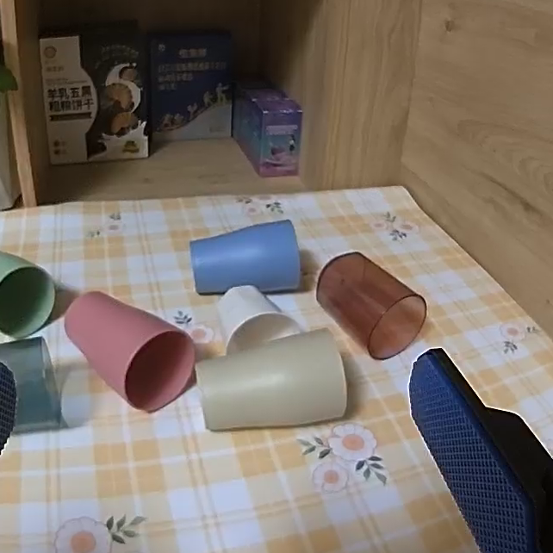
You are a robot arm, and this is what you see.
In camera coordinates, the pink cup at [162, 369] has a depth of 431 millimeters.
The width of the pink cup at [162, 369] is 62 millimeters.
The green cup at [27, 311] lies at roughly 496 millimeters from the camera.
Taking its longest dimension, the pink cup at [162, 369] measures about 118 millimeters.
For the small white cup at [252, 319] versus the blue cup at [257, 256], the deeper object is the blue cup.
